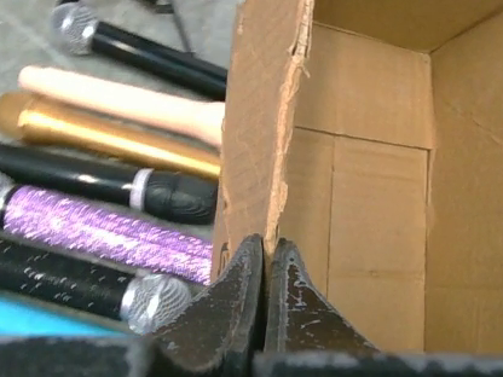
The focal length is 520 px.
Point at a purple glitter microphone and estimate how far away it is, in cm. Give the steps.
Pixel: (35, 213)
Endpoints: (71, 249), (83, 201)
Span in the image = √((83 − 71)² + (249 − 201)²) = 49 px
True span ≈ 4.1 cm
Depth = focal length × true span / span in the image = 520 × 4.1 / 49 = 43.5 cm
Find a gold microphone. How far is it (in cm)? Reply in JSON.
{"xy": [35, 120], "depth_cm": 45.8}
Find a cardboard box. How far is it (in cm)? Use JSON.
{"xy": [441, 138], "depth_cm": 30.8}
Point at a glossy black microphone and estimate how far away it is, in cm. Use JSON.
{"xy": [167, 195], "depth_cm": 45.0}
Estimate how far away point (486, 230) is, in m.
0.271
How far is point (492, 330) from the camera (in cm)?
25.8
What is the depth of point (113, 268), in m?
0.424
